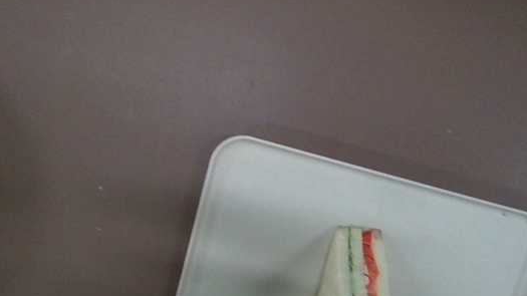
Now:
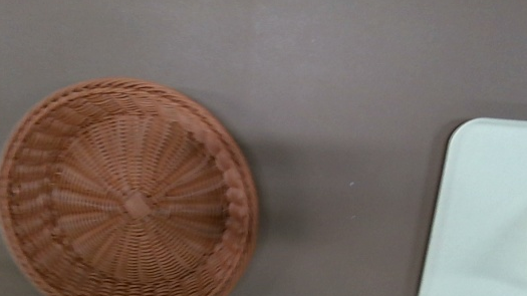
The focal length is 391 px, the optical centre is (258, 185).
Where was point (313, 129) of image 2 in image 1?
[61, 114]
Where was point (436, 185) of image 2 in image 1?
[198, 206]
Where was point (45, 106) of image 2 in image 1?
out of view
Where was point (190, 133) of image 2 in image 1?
out of view
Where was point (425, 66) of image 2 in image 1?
[195, 67]
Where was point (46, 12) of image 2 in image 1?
out of view
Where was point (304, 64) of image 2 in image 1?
[58, 37]
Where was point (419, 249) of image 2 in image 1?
[173, 281]
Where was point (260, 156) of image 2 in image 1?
out of view
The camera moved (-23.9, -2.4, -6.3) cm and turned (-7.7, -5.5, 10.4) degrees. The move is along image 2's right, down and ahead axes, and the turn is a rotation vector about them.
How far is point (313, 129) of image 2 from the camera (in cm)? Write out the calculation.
Same point in image 1: (61, 114)
Lens distortion: small
Corrected for the turn = (61, 114) rotated by (7.7, 5.5, -10.4) degrees = (87, 96)
Shift in x = 87 - 313 = -226 px
Pixels from centre = 87 - 258 = -171 px
Depth = (focal length · move right - pixels from centre · move ahead) / shift = (391 · (-23.9) - (-171) · (-6.3)) / (-226) = (-9344.9 - 1077.3) / (-226) = -10422.2 / (-226) = 46.1 cm
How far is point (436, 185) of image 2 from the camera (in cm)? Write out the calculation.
Same point in image 1: (198, 206)
Lens distortion: small
Corrected for the turn = (198, 206) rotated by (7.7, 5.5, -10.4) degrees = (236, 161)
Shift in x = 236 - 436 = -200 px
Pixels from centre = 236 - 258 = -22 px
Depth = (focal length · move right - pixels from centre · move ahead) / shift = (391 · (-23.9) - (-22) · (-6.3)) / (-200) = (-9344.9 - 138.6) / (-200) = -9483.5 / (-200) = 47.4 cm
